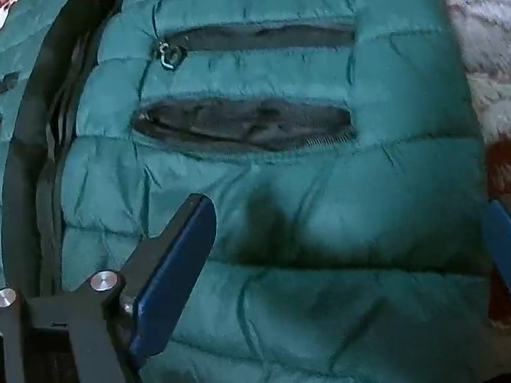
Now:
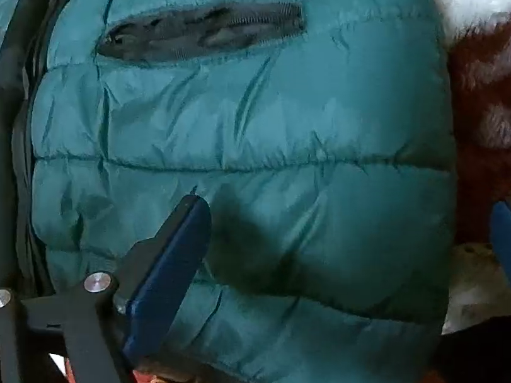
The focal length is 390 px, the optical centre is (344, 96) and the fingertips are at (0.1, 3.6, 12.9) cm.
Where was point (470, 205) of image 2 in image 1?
[499, 293]
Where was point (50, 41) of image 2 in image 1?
[78, 106]
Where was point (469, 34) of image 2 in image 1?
[501, 139]
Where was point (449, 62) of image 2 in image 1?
[487, 176]
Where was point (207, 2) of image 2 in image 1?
[254, 96]
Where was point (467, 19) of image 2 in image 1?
[499, 123]
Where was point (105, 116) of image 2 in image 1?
[145, 197]
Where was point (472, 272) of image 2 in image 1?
[496, 344]
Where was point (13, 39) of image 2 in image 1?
[35, 91]
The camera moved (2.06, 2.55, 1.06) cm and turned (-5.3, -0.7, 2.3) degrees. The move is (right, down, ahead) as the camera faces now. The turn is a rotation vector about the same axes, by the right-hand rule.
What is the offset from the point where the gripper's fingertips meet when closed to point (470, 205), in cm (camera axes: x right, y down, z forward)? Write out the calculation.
Match in image 1: (499, 293)
Lens distortion: too large to triangulate
Depth by eye ≈ 13.9 cm
Right of the camera ≈ 4.8 cm
Down from the camera ≈ 4.2 cm
From the fingertips = (right, down, depth) - fingertips = (4.8, 4.2, 13.9) - (0.1, 3.6, 12.9) = (4.7, 0.6, 1.0) cm
Between the fingers? maybe
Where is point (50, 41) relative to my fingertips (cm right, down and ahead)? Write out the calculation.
Match in image 1: (78, 106)
Lens distortion: too large to triangulate
Depth by eye ≈ 17.4 cm
Right of the camera ≈ -16.8 cm
Down from the camera ≈ -3.1 cm
From the fingertips = (right, down, depth) - fingertips = (-16.8, -3.1, 17.4) - (0.1, 3.6, 12.9) = (-16.9, -6.7, 4.5) cm
Between the fingers? no
